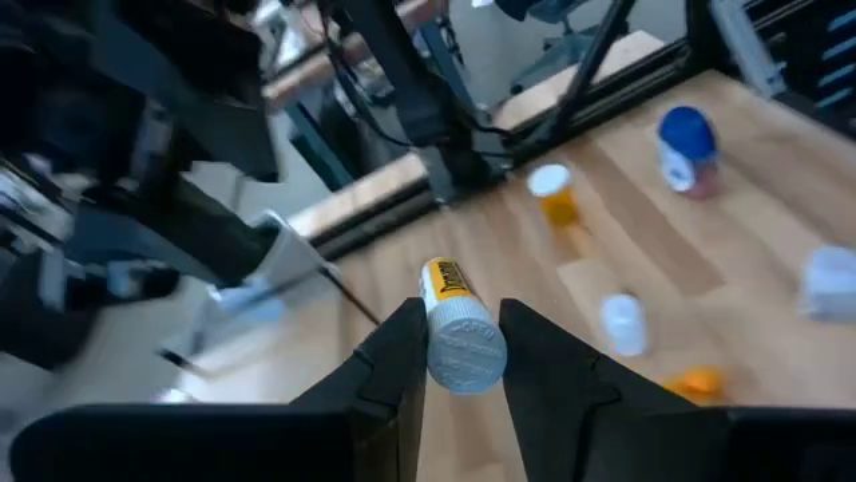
**Question:** Camera-to-white cap at (x=551, y=178) range? (in metres) Reply in plain English.
**Answer:** The distance between the lens and the white cap at (x=551, y=178) is 0.51m.

**Question:** check: width of the small white bottle at (x=622, y=313) < 0.021m? (Y/N)
**Answer:** N

**Question:** How far away from the viewer does the small white bottle at (x=622, y=313) sit? (in metres) Reply in plain English.
**Answer:** The camera is separated from the small white bottle at (x=622, y=313) by 0.37m.

